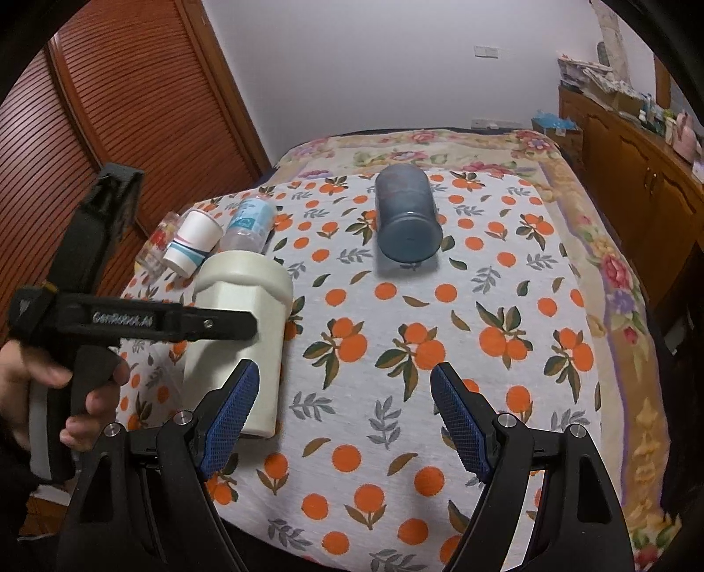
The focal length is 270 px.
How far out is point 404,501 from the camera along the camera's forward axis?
0.137m

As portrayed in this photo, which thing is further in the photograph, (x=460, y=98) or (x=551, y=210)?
(x=460, y=98)

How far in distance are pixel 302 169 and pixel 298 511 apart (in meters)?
1.172

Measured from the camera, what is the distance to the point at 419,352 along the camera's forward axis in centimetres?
20.5

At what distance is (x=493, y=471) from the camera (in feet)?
0.177

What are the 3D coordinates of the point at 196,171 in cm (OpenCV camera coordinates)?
(-63.2, -51.3, 94.9)

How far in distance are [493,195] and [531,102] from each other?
204.6 centimetres

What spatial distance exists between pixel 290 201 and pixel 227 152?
1.004 meters

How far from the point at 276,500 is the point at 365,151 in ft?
4.135

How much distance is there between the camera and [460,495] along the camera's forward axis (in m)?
0.129

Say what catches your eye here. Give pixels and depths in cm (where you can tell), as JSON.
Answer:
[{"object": "wooden sideboard", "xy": [637, 162]}, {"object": "cream cup", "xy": [257, 374], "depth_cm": 11.1}, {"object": "printed glass", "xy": [156, 244]}]

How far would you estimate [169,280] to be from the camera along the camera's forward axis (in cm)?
36.7

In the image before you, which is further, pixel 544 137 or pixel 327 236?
pixel 544 137

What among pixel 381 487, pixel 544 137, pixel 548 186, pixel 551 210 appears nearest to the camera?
pixel 381 487

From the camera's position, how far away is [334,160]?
1100mm

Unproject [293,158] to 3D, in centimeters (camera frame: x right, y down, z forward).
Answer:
(-25.8, -66.6, 122.5)

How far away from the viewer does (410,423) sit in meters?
0.173

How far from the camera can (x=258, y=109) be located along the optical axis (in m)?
1.884
